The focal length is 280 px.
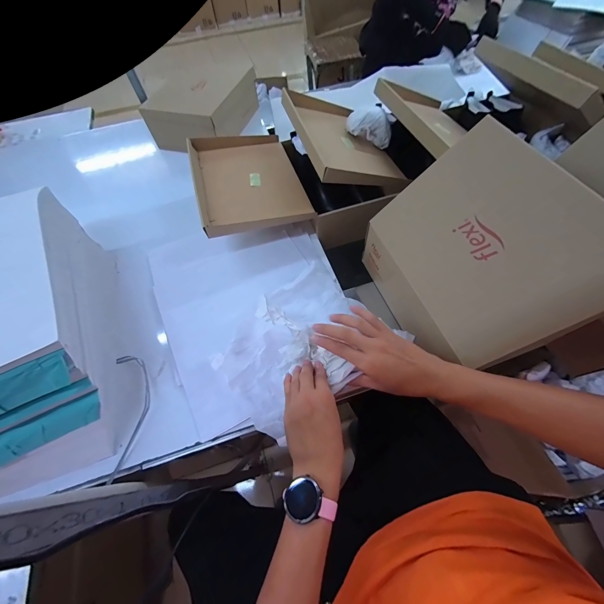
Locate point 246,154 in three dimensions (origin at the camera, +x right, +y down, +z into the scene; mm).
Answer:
(-159, -427, 794)

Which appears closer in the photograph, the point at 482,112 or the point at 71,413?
the point at 71,413

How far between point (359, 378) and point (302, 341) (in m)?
0.12

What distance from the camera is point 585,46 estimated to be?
114.9 cm

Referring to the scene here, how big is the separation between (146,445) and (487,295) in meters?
0.64

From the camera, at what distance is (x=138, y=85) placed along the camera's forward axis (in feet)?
3.58

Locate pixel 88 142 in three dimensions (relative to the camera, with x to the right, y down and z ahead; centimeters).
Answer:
(-87.6, -65.5, 112.7)

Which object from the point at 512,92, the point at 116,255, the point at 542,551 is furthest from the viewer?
the point at 512,92

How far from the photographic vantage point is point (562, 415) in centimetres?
32.5

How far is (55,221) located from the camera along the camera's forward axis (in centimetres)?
57.0

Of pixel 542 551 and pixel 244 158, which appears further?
pixel 244 158

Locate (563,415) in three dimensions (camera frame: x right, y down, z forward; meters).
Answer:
(0.309, 0.134, 0.325)

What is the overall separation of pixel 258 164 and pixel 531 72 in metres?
0.70

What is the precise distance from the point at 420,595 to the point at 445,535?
0.290 ft

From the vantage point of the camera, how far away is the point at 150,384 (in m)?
0.54

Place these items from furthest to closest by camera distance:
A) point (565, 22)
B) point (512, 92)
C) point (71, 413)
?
point (565, 22) → point (512, 92) → point (71, 413)

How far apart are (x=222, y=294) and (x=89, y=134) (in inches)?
42.71

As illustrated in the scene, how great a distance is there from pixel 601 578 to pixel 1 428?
141.8 centimetres

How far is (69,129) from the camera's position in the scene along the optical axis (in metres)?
1.18

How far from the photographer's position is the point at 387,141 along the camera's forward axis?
0.75 metres

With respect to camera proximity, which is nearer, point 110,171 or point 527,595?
point 527,595

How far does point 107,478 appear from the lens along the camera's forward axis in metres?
0.48

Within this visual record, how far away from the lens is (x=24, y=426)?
1.382 feet
